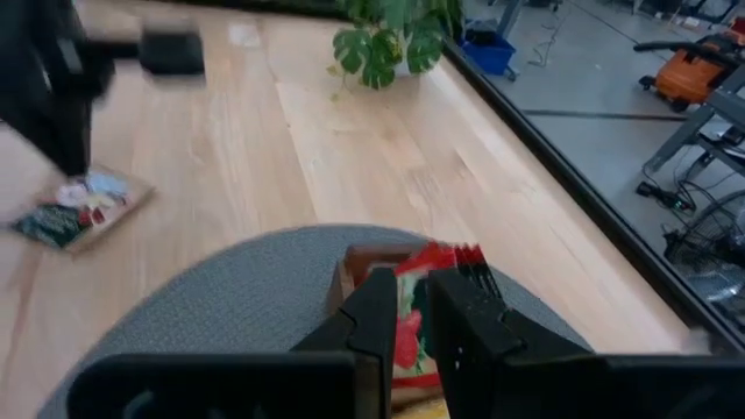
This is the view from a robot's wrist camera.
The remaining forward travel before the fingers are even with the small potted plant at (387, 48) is 15.9 inches.
